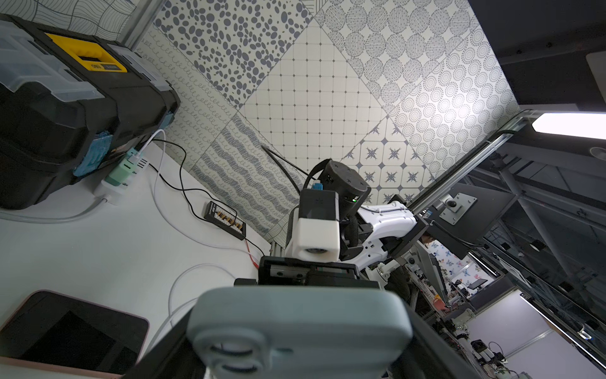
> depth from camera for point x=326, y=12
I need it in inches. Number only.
24.4
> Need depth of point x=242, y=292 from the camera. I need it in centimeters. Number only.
7.0
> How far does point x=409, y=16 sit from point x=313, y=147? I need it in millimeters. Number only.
453
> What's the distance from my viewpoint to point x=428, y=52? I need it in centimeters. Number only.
65.7
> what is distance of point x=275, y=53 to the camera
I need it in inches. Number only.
25.6
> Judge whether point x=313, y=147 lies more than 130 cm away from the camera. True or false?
False
